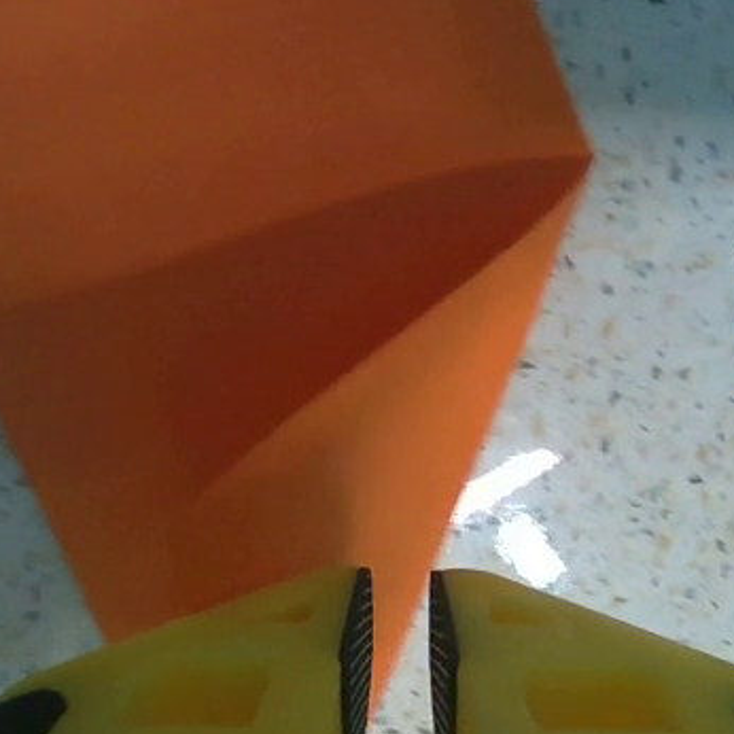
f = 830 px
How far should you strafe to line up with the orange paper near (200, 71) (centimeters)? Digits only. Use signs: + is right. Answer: -2.9
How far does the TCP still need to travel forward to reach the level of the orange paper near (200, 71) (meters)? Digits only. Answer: 0.049
